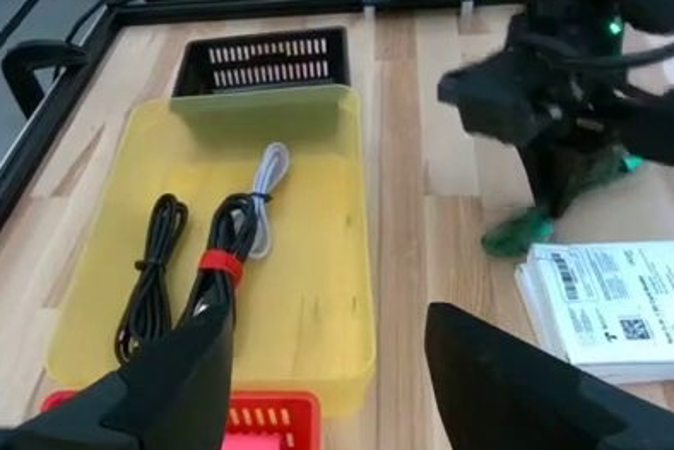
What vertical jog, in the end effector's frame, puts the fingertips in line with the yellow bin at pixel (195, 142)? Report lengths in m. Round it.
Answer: down by 0.04
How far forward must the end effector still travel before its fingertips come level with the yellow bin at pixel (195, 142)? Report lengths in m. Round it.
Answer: 0.40
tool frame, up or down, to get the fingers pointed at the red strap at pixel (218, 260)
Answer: down
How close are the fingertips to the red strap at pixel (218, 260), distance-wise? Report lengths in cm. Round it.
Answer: 27
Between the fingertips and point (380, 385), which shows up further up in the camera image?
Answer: the fingertips
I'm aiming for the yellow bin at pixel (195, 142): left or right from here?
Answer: left
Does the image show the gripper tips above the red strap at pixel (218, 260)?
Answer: no
